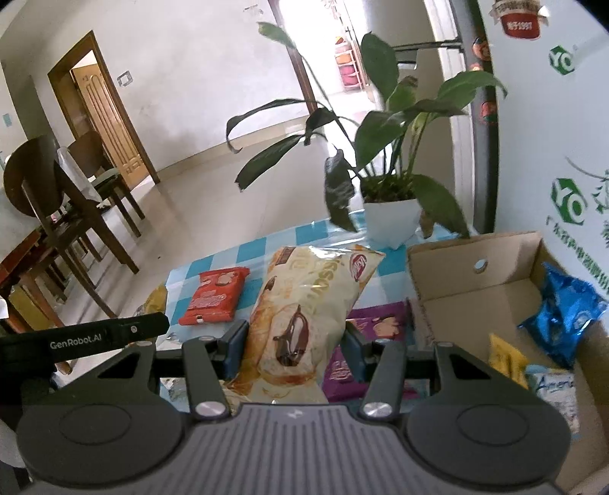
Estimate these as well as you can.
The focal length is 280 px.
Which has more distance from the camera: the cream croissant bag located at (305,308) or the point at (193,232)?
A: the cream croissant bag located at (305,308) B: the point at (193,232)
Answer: B: the point at (193,232)
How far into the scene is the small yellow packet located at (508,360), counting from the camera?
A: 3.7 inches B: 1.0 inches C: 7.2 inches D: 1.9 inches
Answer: C: 7.2 inches
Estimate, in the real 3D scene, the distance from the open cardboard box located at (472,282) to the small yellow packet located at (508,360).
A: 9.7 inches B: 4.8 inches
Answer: B: 4.8 inches
